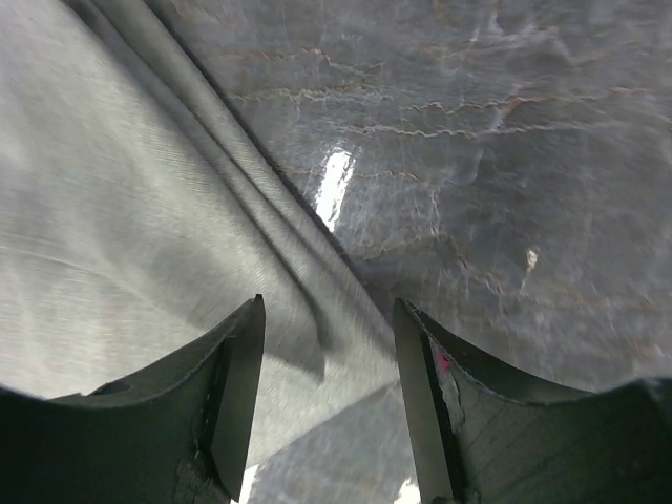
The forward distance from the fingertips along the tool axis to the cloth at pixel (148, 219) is 66 mm.
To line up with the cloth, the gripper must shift left.
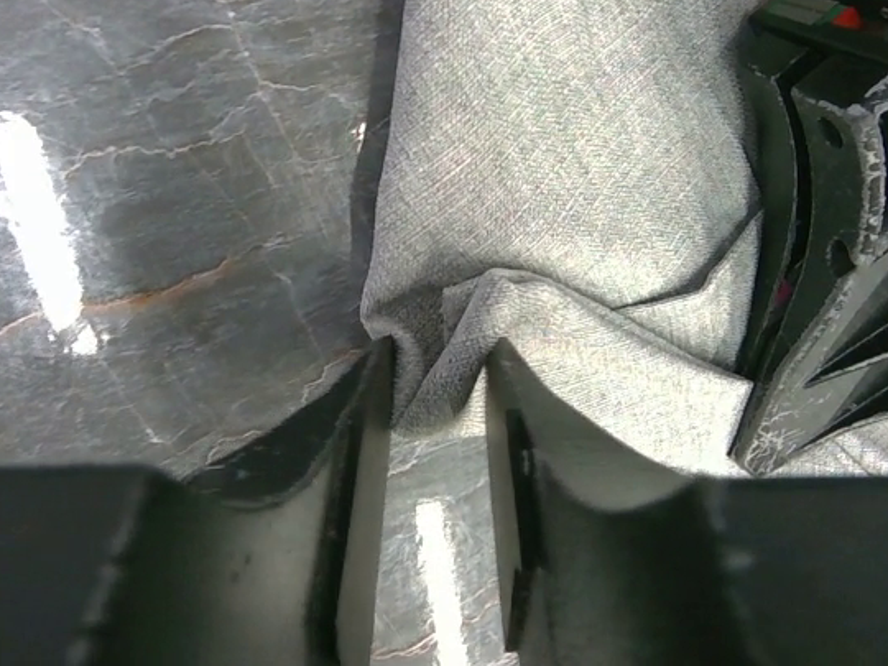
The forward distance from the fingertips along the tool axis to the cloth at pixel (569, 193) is 37 mm.
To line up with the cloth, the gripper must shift right.
